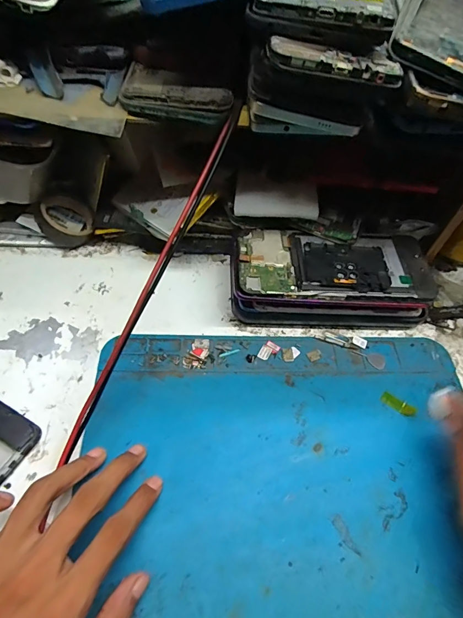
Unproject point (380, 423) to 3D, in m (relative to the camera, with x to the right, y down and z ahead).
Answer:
(0.115, 0.088, 0.289)

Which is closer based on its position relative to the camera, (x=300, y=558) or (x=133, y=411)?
(x=300, y=558)

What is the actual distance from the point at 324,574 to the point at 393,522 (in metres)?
0.06

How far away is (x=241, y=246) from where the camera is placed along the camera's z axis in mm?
313

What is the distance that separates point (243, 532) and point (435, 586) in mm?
121

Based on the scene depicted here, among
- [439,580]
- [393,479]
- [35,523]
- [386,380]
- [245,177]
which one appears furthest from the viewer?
[245,177]

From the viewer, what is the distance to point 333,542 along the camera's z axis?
24.0 cm

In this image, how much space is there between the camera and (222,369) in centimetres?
30.5

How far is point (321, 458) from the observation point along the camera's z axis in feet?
0.89

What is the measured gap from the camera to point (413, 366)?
318 mm

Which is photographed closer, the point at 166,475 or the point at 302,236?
the point at 166,475

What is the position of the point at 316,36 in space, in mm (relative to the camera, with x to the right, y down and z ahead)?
(43, -140, 191)

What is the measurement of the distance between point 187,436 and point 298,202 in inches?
8.24

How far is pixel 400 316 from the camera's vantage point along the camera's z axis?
32.3 centimetres

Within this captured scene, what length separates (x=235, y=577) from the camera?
8.92 inches

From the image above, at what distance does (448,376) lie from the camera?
315mm

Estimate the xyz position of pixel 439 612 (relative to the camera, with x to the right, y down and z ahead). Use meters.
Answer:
(0.124, 0.181, 0.222)

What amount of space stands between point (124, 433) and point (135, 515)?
0.204ft

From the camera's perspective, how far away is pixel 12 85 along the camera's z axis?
0.816 ft

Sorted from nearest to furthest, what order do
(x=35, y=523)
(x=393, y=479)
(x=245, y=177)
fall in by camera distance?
(x=35, y=523) → (x=393, y=479) → (x=245, y=177)

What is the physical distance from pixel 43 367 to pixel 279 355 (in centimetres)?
19.0
